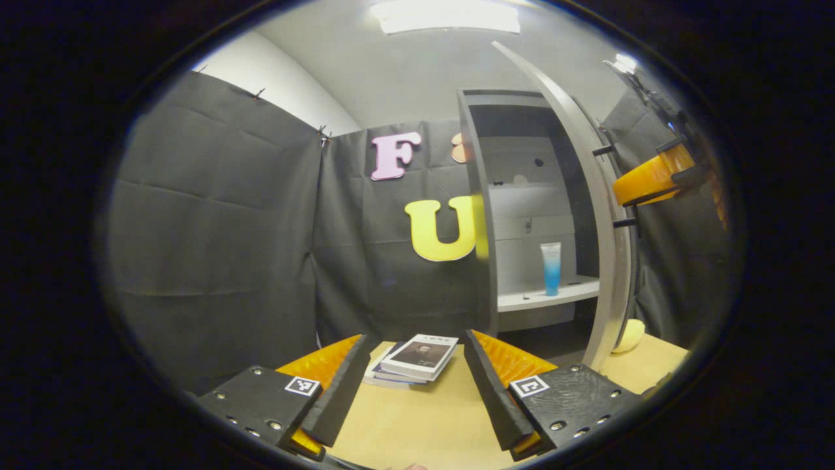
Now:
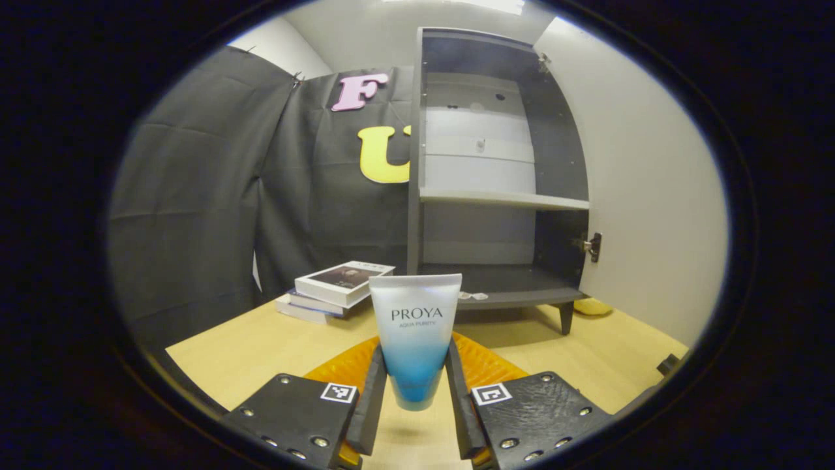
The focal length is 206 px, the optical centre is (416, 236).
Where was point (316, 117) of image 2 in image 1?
[357, 187]
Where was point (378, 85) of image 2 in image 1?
[413, 147]
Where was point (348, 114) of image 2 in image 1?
[389, 184]
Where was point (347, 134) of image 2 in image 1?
[393, 209]
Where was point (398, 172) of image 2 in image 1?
[451, 250]
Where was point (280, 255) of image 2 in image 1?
[341, 325]
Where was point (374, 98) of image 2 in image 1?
[412, 164]
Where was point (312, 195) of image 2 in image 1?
[369, 271]
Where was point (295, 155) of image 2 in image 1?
[344, 231]
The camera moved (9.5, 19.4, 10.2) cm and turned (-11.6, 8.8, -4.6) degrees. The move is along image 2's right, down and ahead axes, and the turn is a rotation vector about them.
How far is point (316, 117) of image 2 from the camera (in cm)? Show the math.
Same point in image 1: (357, 187)
Lens distortion: too large to triangulate
Estimated depth ≈ 86.5 cm
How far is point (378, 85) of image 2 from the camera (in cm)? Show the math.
Same point in image 1: (413, 147)
Lens distortion: too large to triangulate
Estimated depth ≈ 88.8 cm
